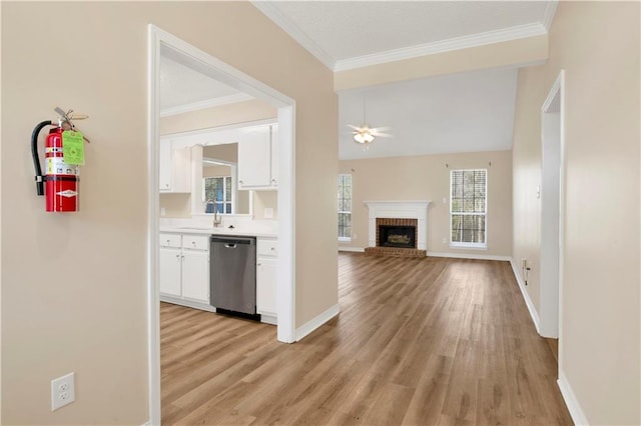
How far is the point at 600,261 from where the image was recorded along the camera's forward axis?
1625mm

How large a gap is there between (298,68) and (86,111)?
6.56 ft

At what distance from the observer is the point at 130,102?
65.8 inches

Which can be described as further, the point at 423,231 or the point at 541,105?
the point at 423,231

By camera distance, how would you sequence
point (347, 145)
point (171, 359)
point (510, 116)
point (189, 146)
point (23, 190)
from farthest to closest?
point (347, 145) → point (510, 116) → point (189, 146) → point (171, 359) → point (23, 190)

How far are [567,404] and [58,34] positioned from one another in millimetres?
3200

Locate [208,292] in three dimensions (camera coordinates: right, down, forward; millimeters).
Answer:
(-1234, 880, 3844)

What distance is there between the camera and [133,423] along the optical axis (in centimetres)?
172

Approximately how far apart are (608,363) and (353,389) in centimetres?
138

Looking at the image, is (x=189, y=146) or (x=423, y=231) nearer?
(x=189, y=146)

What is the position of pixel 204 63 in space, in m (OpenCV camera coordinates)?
(-0.70, -0.91, 2.11)

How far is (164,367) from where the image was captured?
2.57 metres

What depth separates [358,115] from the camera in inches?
239

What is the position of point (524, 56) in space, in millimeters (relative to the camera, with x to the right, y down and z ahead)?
(1727, -1328, 2947)

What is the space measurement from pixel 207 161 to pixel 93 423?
3.45 metres

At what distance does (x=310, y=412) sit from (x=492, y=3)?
3083 millimetres

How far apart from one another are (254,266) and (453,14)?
9.26ft

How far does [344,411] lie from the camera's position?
203 centimetres

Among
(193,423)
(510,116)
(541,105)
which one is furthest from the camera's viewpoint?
(510,116)

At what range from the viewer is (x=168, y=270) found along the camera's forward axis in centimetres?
415

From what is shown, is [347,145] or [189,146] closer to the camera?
[189,146]

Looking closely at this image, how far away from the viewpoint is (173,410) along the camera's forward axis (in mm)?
2033

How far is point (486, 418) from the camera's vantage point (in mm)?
1957
